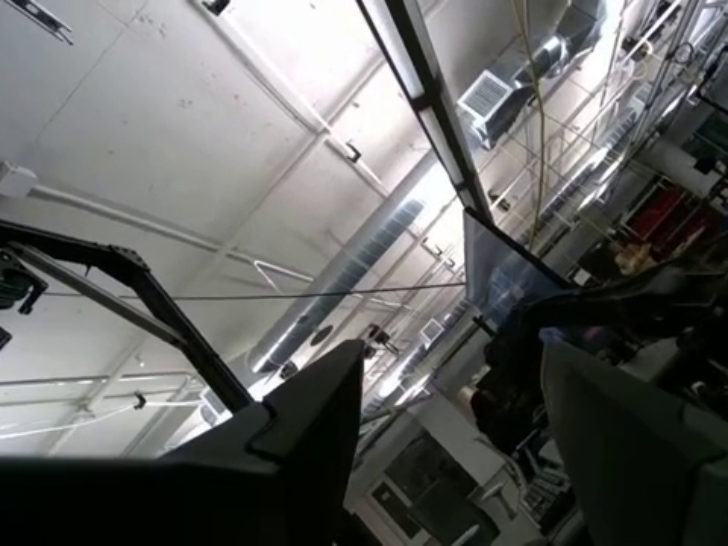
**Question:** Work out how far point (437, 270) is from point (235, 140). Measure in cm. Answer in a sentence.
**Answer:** Point (437, 270) and point (235, 140) sit about 313.7cm from each other.

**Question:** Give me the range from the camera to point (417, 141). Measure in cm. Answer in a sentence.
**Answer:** Along the camera's viewing axis, point (417, 141) is 408.6cm out.

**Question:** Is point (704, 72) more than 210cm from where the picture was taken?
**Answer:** Yes.

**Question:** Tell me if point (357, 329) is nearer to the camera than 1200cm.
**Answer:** Yes.

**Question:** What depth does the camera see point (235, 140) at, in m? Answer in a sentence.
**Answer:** Relative to the camera, point (235, 140) sits at a depth of 2.856m.

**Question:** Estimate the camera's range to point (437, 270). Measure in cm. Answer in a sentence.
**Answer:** The estimated depth of point (437, 270) from the camera is 549.2cm.

